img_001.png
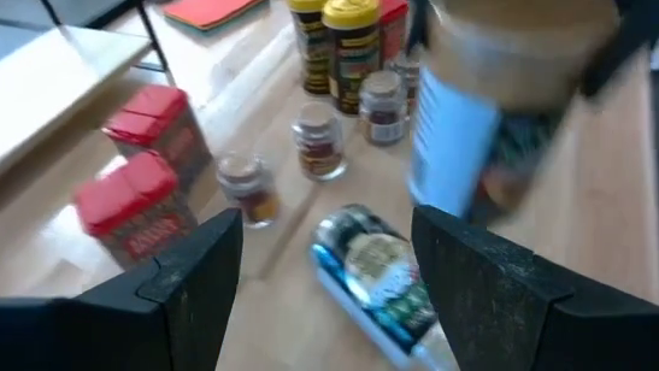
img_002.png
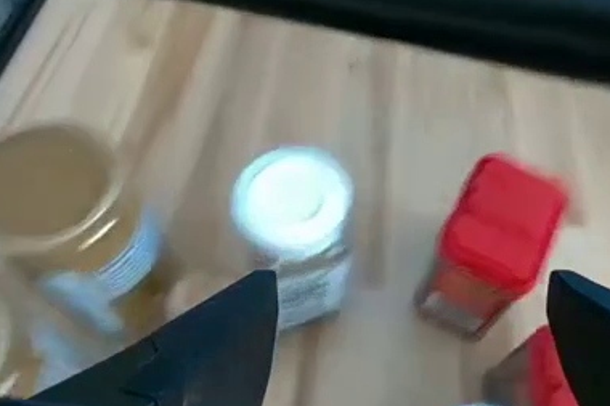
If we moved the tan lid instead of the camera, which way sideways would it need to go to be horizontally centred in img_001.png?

Left

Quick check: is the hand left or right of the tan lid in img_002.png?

Right

